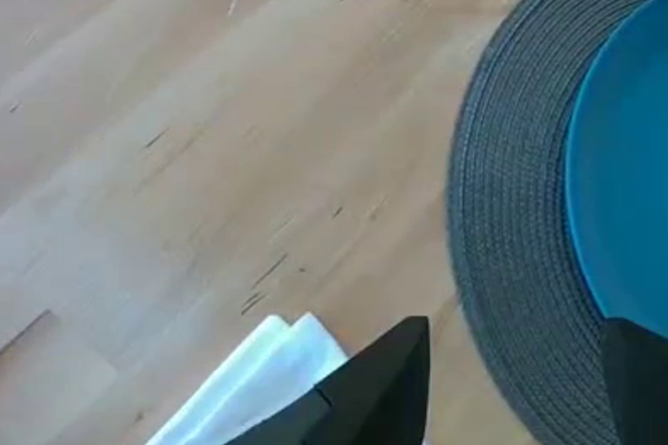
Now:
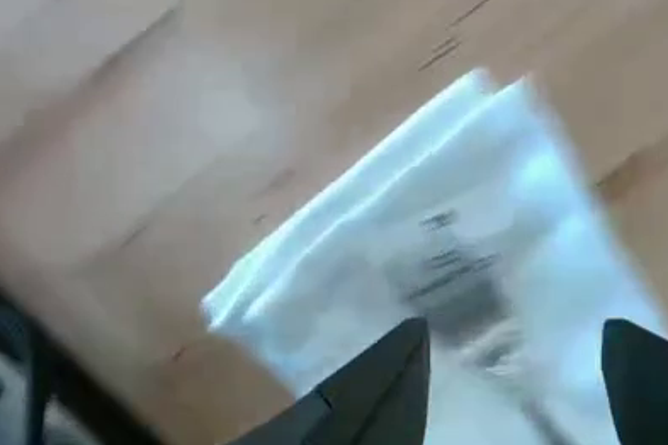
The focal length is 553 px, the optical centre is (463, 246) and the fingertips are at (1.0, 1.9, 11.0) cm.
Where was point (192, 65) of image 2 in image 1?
[64, 353]
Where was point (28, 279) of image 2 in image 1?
out of view
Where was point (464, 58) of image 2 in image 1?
[269, 304]
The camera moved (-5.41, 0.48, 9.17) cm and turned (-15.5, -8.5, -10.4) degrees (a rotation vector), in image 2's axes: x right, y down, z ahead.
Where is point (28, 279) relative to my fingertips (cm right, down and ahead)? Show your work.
In image 1: out of view, so can't triangulate
Estimated depth ≈ 19.7 cm
Right of the camera ≈ -15.8 cm
Down from the camera ≈ 1.2 cm
Offset = (right, down, depth) - fingertips = (-15.8, 1.2, 19.7) - (1.0, 1.9, 11.0) = (-16.8, -0.7, 8.7) cm
Would the fingertips close on that exact spot? no
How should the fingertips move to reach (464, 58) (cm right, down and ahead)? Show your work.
In image 1: (269, 304)
Lens distortion: small
Without the rotation = (269, 304) rotated by (15.5, 8.5, 10.4) degrees = (361, 127)
Disparity in x = 361 - 464 = -103 px
Pixels from centre = 361 - 463 = -102 px
Depth = (focal length · move right - pixels from centre · move ahead) / disparity = (553 · (-5.41) - (-102) · 9.17) / (-103) = (-2991.73 - (-935.34)) / (-103) = -2056.39 / (-103) = 20.0 cm
Right of the camera = (x - centre x) · depth / focal length = (464 - 463) · 20.0 / 553 = 0.0 cm
Down from the camera = (y - centre y) · depth / focal length = (58 - 246) · 20.0 / 553 = -6.8 cm
Offset = (right, down, depth) - fingertips = (0.0, -6.8, 20.0) - (1.0, 1.9, 11.0) = (-1.0, -8.7, 9.0) cm
Would the fingertips close on that exact spot? no
